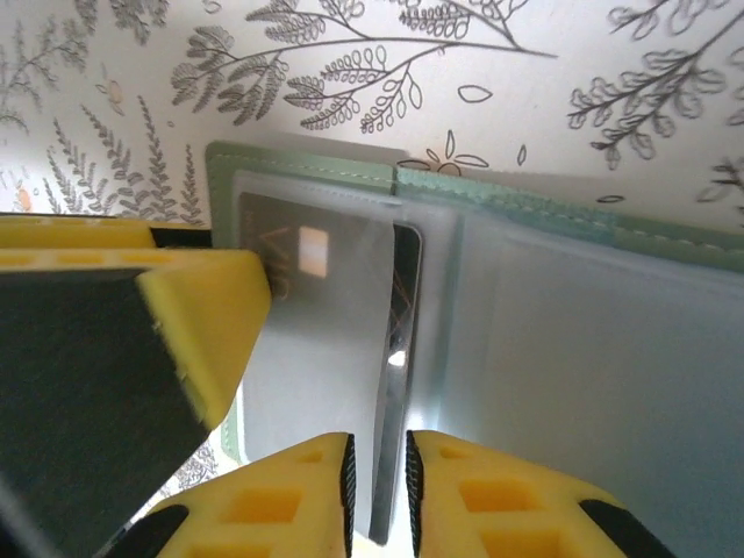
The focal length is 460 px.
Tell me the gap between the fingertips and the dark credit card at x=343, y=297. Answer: 3.6 cm
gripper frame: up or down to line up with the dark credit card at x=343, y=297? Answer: up
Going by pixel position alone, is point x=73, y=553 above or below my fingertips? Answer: below
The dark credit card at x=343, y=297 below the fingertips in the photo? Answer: no
